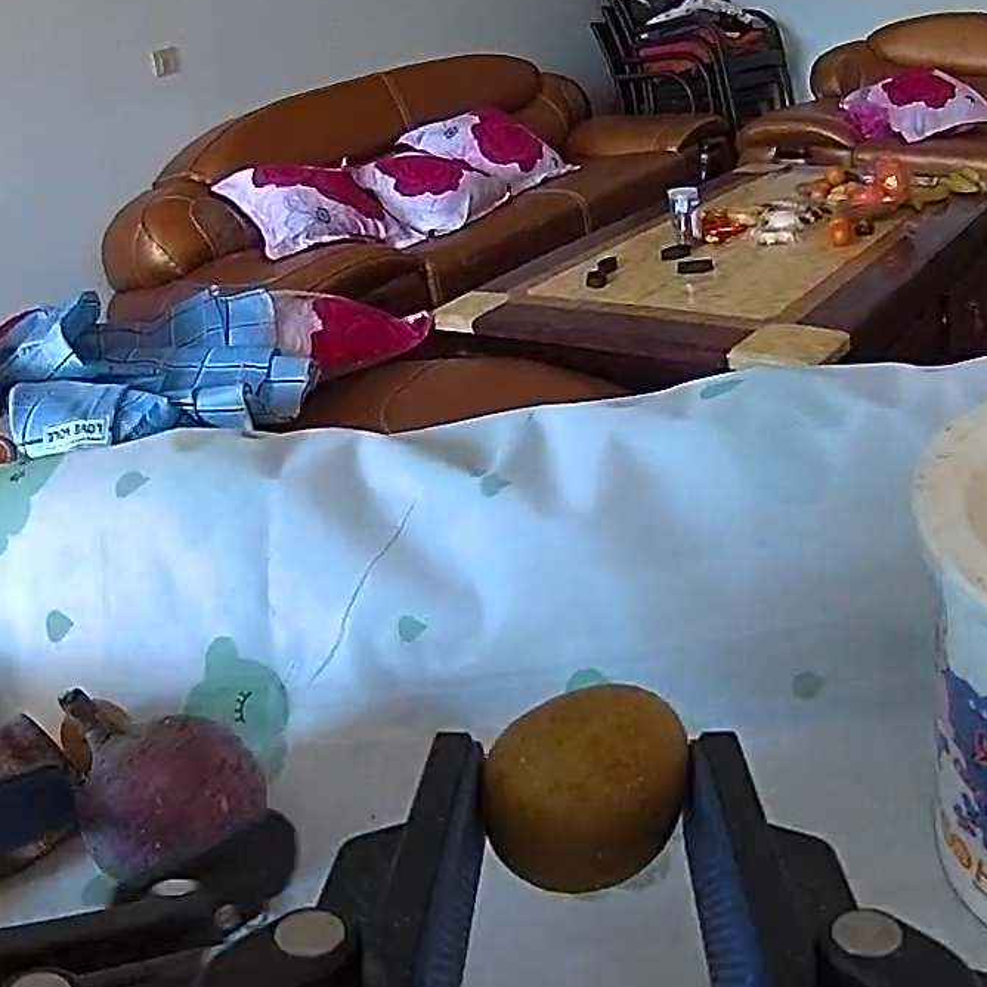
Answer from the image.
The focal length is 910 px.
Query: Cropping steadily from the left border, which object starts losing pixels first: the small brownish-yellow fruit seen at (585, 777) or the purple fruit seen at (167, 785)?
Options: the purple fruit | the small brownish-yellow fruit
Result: the purple fruit
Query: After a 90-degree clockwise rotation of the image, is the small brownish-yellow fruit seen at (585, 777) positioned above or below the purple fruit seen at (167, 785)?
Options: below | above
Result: below
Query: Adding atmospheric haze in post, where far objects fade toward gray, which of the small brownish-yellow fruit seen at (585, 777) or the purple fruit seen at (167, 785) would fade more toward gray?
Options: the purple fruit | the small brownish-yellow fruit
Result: the purple fruit
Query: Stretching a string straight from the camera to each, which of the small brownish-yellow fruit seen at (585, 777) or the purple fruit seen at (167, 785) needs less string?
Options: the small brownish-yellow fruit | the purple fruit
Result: the small brownish-yellow fruit
